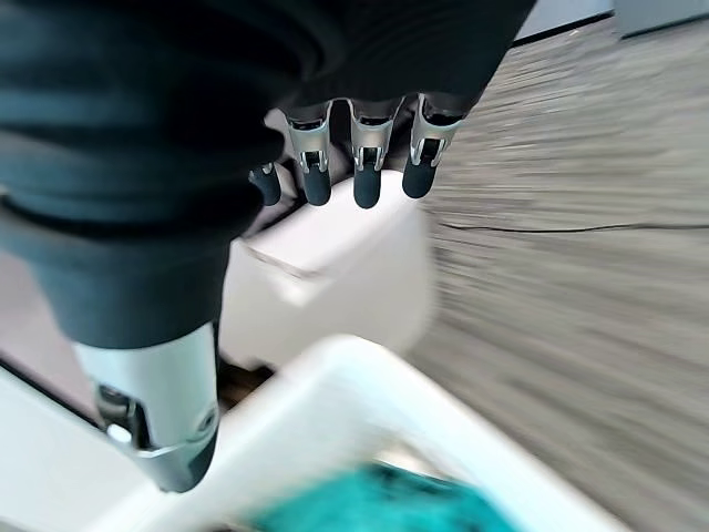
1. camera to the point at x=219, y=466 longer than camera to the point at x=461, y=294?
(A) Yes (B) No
B
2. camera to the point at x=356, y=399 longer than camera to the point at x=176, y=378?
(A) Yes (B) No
A
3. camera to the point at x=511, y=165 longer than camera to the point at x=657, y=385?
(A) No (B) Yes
B
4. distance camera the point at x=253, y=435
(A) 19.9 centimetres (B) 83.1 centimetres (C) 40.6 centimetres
A
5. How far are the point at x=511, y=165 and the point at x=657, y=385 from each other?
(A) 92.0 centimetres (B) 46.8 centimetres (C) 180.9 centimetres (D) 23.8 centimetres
A
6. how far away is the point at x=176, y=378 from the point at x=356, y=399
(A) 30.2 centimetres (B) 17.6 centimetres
B
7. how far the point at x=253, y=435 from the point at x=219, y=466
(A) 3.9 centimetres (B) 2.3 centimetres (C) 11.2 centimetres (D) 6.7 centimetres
B
